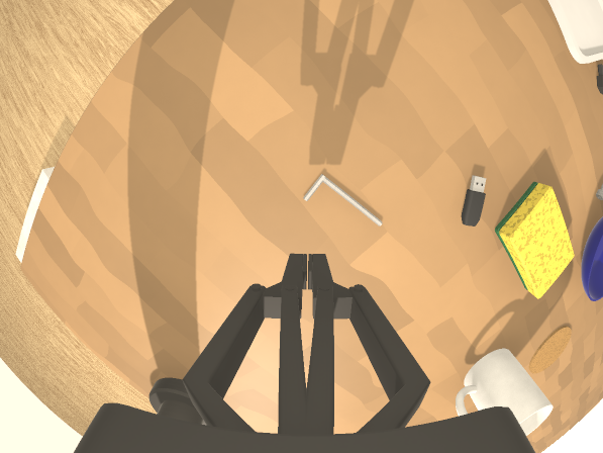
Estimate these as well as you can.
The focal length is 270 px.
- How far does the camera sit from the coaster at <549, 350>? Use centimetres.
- 25.6 centimetres
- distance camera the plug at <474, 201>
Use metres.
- 0.185 metres
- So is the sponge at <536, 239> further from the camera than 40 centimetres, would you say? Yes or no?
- no
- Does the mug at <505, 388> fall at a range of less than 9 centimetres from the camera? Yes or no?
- no
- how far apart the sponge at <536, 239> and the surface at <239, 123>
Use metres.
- 0.262 metres
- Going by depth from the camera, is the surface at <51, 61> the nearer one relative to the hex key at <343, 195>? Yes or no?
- no
